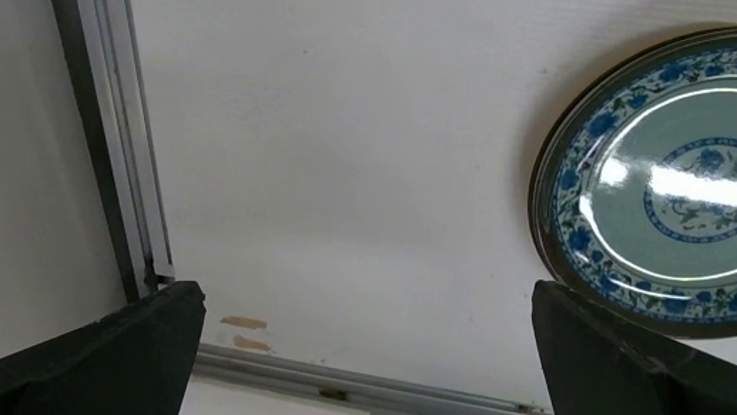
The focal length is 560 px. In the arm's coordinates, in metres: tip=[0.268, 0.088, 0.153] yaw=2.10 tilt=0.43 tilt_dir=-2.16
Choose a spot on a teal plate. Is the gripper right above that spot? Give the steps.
Teal plate: at (683, 191)
Going straight down, the gripper lands at: (428, 127)
Error right in the picture ~ 0.119 m
Error up in the picture ~ -0.021 m
Picture right, in the arm's axes = (cos(yaw), sin(yaw)) = (cos(2.10), sin(2.10)) = (-0.505, 0.863)
Picture up, in the arm's axes = (-sin(yaw), cos(yaw)) = (-0.863, -0.505)
Move = error right * picture right + error up * picture up = 0.119 * (-0.505, 0.863) + (-0.021) * (-0.863, -0.505) = (-0.042, 0.113) m
New position = tip + move = (0.268, 0.088) + (-0.042, 0.113) = (0.226, 0.201) m
Distance to move = sqrt((-0.042)**2 + 0.113**2) = 0.121 m
Lined up (within 0.02 m)? 0.121 >= 0.02, so no
